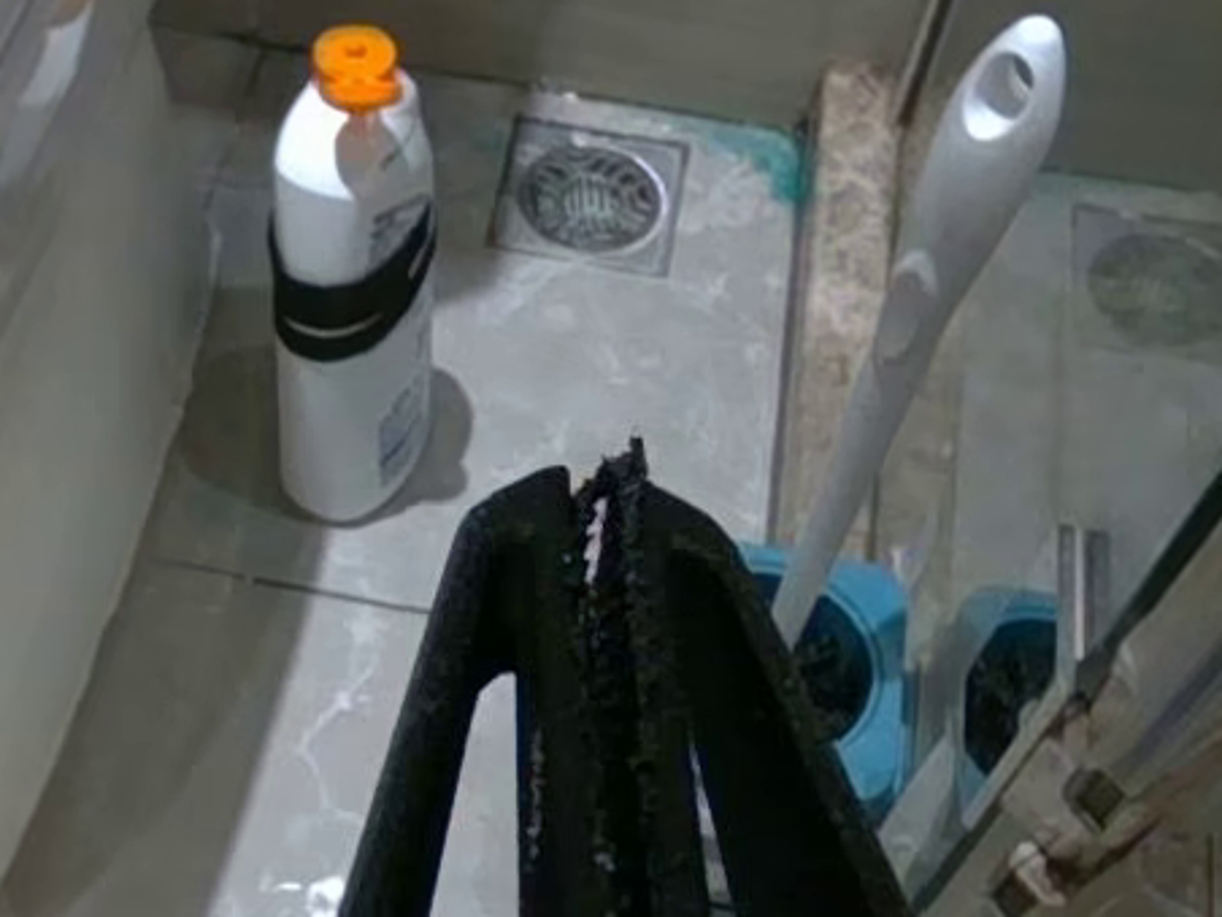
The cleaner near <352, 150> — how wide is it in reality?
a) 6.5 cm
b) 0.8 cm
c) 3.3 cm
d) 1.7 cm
a
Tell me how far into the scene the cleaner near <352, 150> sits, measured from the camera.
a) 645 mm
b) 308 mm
a
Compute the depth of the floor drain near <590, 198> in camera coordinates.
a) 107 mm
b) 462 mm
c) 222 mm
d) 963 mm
d
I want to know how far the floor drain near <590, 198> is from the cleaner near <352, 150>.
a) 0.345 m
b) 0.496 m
a
